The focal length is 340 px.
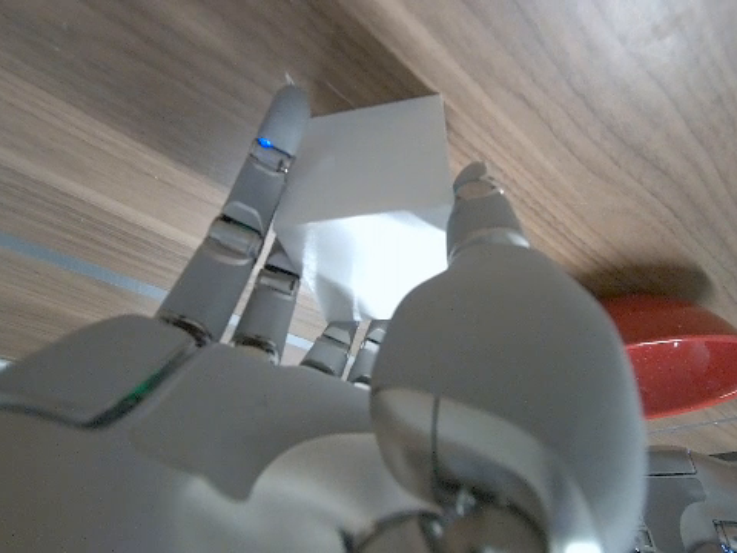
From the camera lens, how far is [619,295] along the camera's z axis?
25.2cm

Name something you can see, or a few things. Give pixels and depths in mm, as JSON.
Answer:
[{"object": "red bowl", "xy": [688, 361], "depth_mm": 270}]

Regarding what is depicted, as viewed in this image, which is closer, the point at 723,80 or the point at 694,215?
the point at 723,80

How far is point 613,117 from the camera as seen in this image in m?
0.155

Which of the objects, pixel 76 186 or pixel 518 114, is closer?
pixel 518 114

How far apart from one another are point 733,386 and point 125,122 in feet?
1.400

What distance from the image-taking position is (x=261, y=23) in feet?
0.445

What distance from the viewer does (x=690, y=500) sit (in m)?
0.331

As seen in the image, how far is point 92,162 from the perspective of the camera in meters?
0.188

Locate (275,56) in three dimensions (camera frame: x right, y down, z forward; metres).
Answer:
(-0.038, -0.084, 0.144)

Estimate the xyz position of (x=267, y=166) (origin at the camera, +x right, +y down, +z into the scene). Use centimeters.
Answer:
(-3.3, -3.3, 11.4)

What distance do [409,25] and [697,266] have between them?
0.243 metres

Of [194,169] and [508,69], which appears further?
[194,169]

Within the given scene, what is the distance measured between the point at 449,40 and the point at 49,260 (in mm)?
300

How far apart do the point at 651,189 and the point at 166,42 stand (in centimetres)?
24.4

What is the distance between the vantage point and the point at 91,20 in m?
0.138

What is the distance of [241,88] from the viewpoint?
155 mm

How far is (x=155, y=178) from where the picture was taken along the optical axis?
194mm
